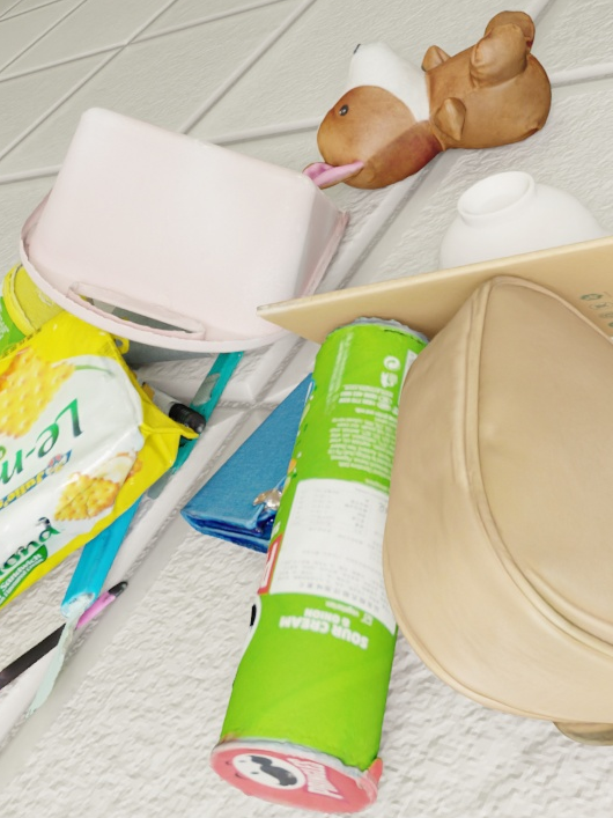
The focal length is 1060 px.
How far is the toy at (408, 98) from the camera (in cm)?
85.3
